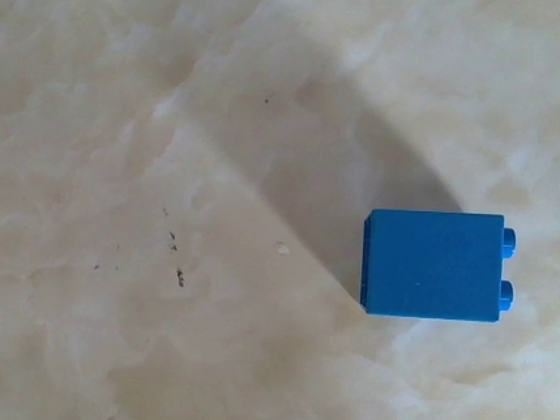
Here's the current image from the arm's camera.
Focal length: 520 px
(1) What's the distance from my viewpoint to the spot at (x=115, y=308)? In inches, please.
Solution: Approximately 7.5 inches.
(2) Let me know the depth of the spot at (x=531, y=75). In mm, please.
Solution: That's 188 millimeters.
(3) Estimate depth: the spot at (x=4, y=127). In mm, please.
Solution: Maybe 204 millimeters.
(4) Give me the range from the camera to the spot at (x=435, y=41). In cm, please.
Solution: Approximately 19.2 centimeters.
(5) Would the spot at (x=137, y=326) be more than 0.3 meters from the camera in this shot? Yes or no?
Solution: no
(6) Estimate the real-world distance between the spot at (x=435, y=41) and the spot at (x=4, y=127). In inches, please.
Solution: It comes to 6.6 inches.
